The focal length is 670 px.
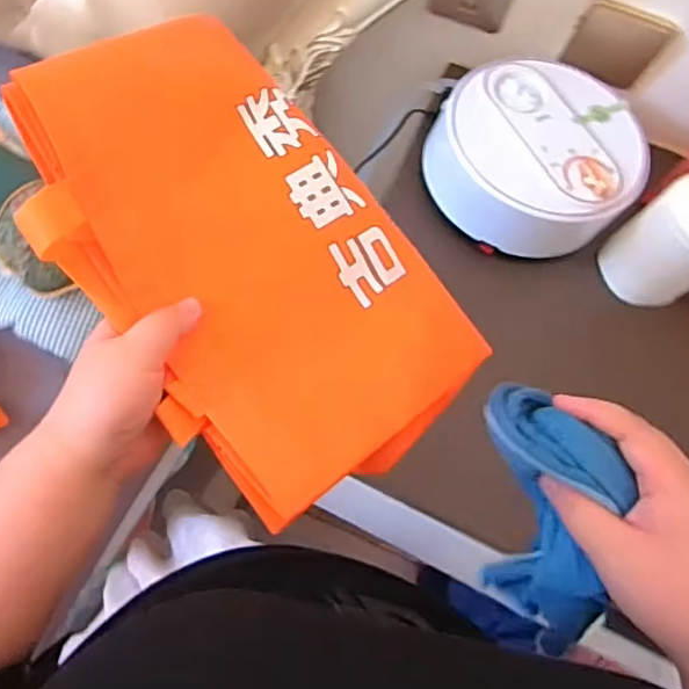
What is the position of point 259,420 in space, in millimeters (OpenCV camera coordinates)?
(-48, 40, 363)

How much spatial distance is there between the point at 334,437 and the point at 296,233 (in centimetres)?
12.0

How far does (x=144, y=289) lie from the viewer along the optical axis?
35.3 cm

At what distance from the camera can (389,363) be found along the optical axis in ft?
1.34

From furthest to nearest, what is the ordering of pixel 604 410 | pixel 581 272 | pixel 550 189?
pixel 581 272
pixel 550 189
pixel 604 410

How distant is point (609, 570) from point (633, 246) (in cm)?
43.3

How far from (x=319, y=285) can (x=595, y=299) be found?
0.47 metres

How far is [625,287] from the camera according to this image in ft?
2.40

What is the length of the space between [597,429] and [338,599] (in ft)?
0.54

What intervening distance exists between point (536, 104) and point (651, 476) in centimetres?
45.0

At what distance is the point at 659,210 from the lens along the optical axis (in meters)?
0.67

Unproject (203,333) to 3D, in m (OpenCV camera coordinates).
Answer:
(-0.080, -0.007, 0.366)

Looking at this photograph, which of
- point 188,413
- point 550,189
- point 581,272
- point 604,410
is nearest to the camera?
point 188,413

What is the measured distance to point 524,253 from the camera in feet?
2.37

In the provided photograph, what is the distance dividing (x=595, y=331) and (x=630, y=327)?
3.3 cm

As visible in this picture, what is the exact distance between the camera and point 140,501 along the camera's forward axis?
0.92 meters

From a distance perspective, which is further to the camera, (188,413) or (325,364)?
(325,364)

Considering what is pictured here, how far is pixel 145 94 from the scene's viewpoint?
349mm

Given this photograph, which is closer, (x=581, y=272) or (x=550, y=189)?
(x=550, y=189)

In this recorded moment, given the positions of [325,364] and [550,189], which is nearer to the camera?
[325,364]

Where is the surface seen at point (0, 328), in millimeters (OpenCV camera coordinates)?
(-432, -19, 779)

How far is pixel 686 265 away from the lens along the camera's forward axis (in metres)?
0.68

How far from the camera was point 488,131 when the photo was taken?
2.214 feet
